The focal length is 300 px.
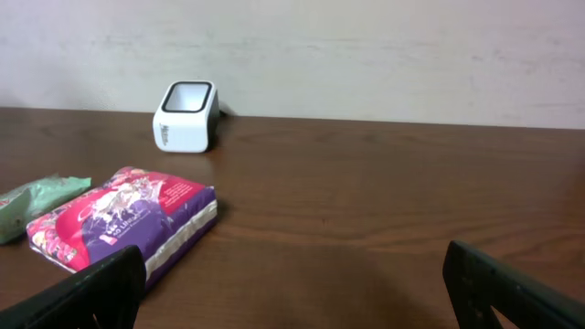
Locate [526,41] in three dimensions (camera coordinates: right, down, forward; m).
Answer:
(0.408, -0.210, 0.506)

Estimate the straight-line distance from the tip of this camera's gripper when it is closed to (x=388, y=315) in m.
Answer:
0.199

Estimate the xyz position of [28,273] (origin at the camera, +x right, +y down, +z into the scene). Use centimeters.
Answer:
(-25.2, 10.6, 28.3)

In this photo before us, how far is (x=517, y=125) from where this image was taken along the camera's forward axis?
582mm

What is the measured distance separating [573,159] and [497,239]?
287mm

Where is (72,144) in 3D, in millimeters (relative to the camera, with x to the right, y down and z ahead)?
(-374, -32, 507)

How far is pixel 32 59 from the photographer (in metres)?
0.590

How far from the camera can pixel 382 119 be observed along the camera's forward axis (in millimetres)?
598

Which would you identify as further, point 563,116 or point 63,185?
point 563,116

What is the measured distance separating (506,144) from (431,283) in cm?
37.2

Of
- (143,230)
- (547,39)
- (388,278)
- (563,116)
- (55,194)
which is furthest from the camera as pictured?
(563,116)

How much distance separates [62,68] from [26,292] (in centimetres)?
50.4

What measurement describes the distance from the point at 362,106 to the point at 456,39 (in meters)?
0.194

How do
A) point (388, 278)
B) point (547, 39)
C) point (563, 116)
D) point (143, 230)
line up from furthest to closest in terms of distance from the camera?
point (563, 116) → point (547, 39) → point (388, 278) → point (143, 230)

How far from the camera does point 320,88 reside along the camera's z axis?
57.4 cm

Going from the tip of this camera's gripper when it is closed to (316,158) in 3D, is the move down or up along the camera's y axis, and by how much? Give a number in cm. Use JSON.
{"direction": "up", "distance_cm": 4.2}

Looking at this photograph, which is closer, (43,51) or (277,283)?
(277,283)

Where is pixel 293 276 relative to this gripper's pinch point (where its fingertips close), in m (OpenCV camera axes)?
(0.004, 0.073, 0.189)

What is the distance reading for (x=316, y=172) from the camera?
43.7cm

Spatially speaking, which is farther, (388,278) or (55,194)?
(55,194)

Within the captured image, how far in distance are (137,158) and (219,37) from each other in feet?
0.849

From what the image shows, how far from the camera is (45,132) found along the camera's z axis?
0.548 m

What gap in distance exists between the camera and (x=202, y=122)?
0.454 metres

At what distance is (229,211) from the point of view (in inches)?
14.27

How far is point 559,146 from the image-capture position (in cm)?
50.9

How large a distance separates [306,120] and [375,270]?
36.6 cm

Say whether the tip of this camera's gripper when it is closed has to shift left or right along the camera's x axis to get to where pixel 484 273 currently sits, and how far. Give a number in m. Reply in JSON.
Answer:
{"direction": "right", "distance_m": 0.051}
